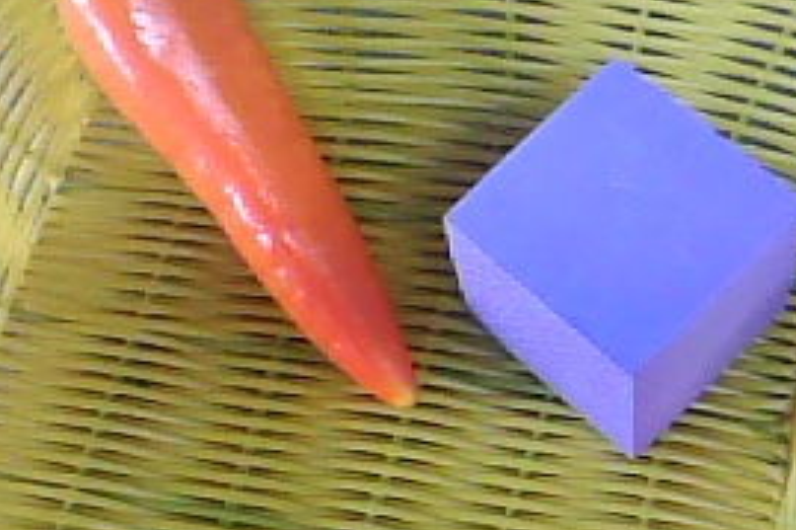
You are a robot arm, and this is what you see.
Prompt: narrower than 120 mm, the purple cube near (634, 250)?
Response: Yes

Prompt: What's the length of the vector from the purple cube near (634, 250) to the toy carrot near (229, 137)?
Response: 109 mm

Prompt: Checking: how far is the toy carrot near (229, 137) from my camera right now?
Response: 366 mm

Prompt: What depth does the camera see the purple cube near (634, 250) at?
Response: 328 mm

